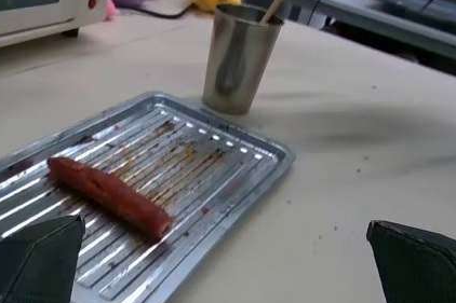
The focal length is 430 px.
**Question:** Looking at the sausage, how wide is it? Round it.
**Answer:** 2 centimetres

